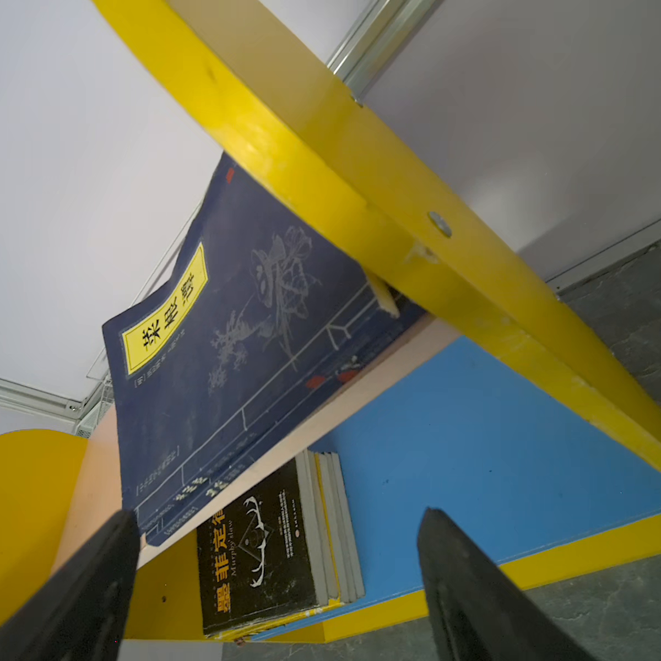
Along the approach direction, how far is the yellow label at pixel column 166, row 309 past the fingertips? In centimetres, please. About 12.5 centimetres along the axis.
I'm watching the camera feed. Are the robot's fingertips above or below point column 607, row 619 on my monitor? The robot's fingertips appear above point column 607, row 619 in the shot.
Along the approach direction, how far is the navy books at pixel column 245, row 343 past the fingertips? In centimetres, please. About 6.4 centimetres along the axis.
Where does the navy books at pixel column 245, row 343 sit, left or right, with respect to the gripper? Pretty sure it's left.
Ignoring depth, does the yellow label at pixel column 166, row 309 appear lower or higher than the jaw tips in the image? The yellow label at pixel column 166, row 309 is higher in the image.
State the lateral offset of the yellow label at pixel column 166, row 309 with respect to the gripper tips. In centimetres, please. 5.9 centimetres left, roughly.
